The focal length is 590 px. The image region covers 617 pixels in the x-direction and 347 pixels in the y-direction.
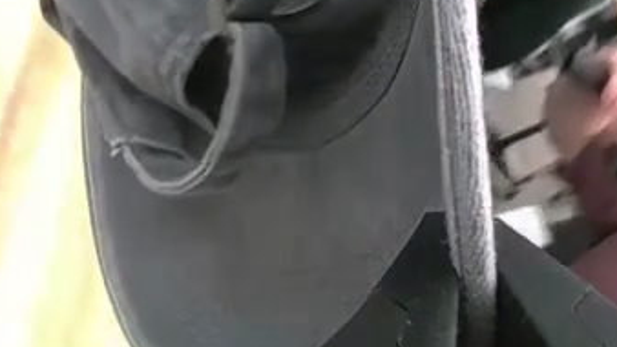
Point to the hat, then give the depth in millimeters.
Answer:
(269, 163), 155 millimeters

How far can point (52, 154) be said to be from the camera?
0.421 m

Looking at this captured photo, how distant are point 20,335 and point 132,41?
0.279 m

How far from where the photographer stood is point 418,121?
125mm

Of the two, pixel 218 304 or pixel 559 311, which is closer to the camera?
pixel 559 311

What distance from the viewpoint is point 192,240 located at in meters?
0.169

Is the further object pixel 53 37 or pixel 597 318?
pixel 53 37

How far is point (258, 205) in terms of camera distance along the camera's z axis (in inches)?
6.18

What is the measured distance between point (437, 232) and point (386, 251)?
0.118 feet

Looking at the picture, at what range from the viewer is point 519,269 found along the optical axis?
7.9 cm

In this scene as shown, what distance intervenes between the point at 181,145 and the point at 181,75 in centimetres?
2.8

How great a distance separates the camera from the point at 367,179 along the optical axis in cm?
13.5

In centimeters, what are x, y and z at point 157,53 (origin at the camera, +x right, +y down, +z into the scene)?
(-3.5, -2.8, 14.4)

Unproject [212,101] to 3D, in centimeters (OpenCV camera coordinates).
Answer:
(-2.2, -1.7, 14.6)

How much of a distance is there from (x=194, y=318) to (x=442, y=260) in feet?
0.323

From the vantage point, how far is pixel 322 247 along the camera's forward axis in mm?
144

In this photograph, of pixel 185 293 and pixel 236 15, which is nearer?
pixel 236 15

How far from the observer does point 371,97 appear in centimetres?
13.6
